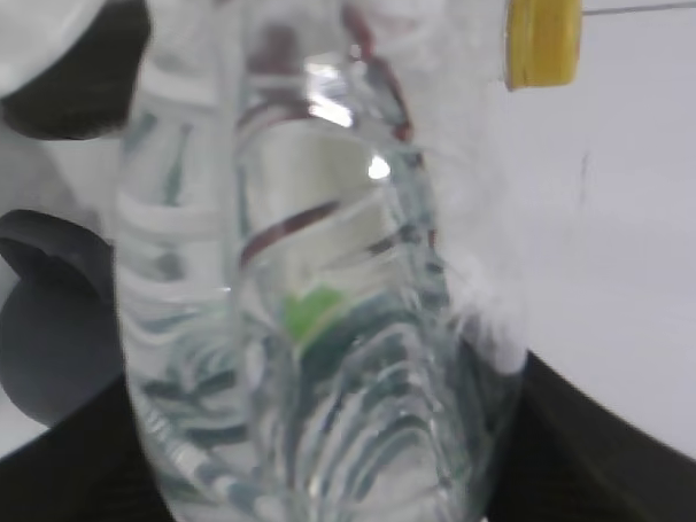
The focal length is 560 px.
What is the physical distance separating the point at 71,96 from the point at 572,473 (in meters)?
0.203

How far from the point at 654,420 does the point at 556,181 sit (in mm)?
196

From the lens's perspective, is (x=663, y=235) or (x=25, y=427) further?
(x=663, y=235)

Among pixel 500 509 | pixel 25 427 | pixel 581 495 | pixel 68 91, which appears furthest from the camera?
pixel 25 427

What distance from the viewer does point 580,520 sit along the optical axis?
6.8 centimetres

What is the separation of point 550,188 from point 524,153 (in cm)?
3.4

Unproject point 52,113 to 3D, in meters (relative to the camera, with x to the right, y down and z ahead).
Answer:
(-0.110, -0.055, 0.209)

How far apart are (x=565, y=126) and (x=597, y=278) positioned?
0.115 m

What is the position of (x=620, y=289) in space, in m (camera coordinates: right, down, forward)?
(0.199, 0.021, 0.416)

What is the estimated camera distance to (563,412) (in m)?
0.083

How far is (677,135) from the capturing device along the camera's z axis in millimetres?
392

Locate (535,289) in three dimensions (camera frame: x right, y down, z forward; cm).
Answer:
(14.3, 2.2, 43.2)

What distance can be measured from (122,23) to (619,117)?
13.75 inches

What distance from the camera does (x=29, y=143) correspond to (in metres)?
0.241

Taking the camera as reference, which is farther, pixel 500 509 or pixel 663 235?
pixel 663 235

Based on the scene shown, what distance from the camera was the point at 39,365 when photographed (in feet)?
0.698

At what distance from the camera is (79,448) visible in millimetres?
74

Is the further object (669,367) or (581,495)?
(669,367)

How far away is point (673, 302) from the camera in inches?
16.22

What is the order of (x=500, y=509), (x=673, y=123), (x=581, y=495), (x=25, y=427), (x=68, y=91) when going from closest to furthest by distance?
(x=581, y=495)
(x=500, y=509)
(x=68, y=91)
(x=25, y=427)
(x=673, y=123)

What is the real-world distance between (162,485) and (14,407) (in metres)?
0.206

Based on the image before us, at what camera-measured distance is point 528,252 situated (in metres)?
0.432

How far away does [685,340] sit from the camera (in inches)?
16.46
